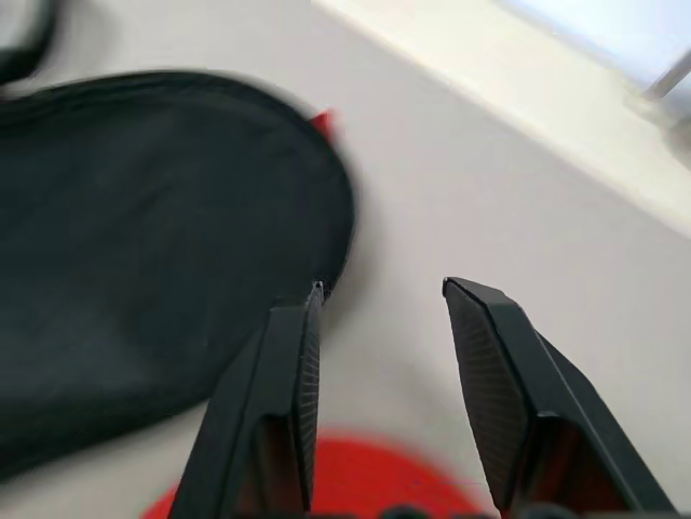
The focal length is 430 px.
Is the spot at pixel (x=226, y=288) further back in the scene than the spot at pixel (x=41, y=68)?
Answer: nope
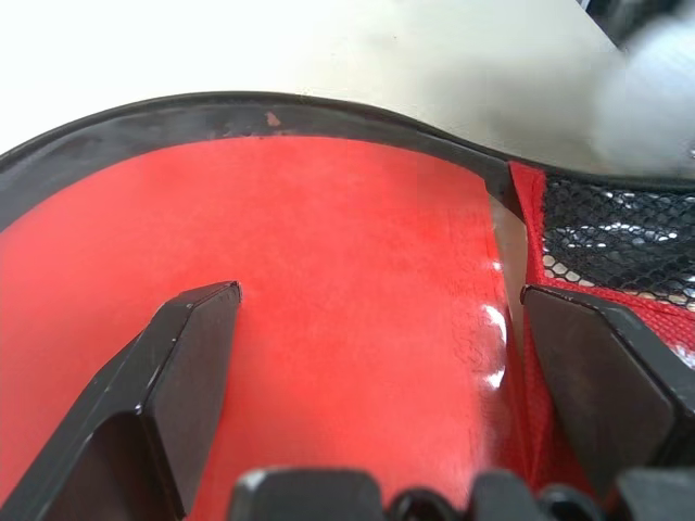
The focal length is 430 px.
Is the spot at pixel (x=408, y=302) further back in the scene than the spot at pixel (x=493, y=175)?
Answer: nope
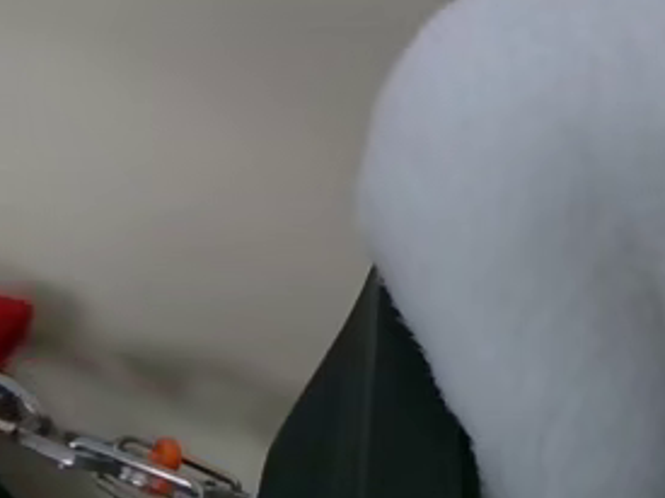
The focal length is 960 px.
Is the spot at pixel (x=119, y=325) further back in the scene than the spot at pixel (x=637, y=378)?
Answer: yep
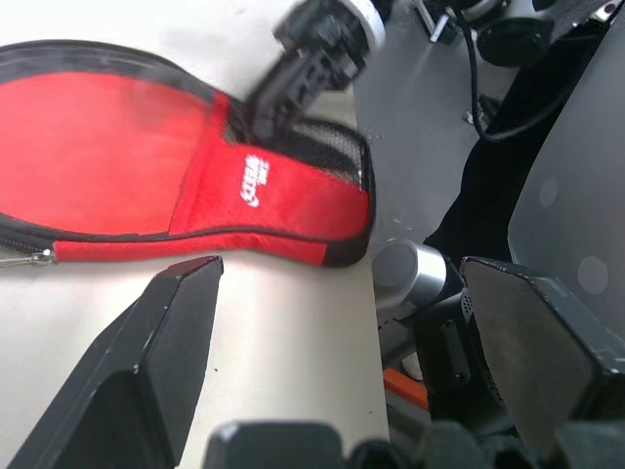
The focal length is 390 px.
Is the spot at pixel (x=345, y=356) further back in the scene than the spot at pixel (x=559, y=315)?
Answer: yep
